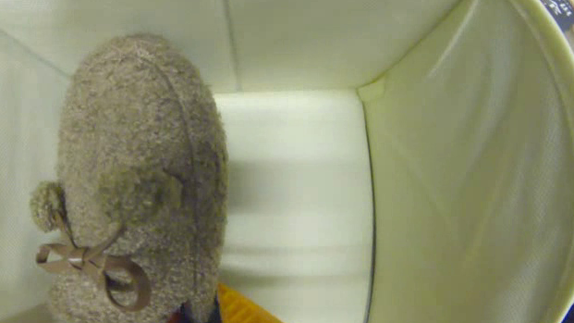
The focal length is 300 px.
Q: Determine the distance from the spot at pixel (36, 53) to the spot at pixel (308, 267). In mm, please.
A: 211 mm
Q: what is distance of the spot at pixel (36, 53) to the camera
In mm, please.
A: 94 mm
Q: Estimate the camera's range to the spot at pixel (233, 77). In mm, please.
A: 168 mm
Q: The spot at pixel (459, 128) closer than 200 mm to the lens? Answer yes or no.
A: Yes
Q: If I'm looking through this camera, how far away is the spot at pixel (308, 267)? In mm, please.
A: 184 mm
